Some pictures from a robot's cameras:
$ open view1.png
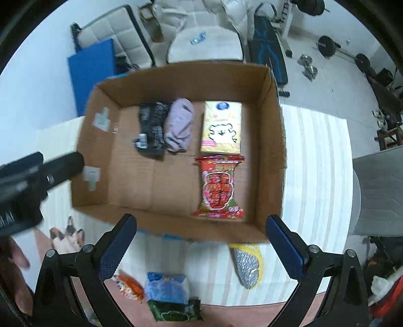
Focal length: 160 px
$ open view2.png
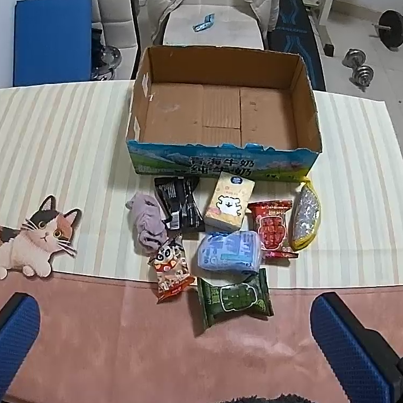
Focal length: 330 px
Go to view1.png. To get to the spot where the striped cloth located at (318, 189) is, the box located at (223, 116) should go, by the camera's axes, 0.221 meters right, 0.130 meters down and 0.024 meters forward.
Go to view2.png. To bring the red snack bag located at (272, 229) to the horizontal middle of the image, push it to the left.
